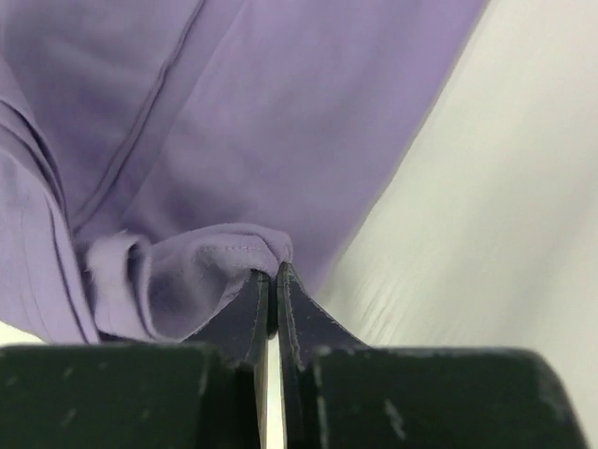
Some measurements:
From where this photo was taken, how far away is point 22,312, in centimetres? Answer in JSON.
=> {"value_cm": 14.3}
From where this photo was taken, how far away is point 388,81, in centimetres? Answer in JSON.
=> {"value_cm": 20.4}
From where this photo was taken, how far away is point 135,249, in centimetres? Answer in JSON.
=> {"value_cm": 14.5}
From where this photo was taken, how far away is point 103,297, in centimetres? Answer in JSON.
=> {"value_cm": 14.2}
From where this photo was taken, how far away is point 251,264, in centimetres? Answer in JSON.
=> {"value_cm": 13.8}
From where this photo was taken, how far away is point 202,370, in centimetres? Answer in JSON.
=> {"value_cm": 3.4}
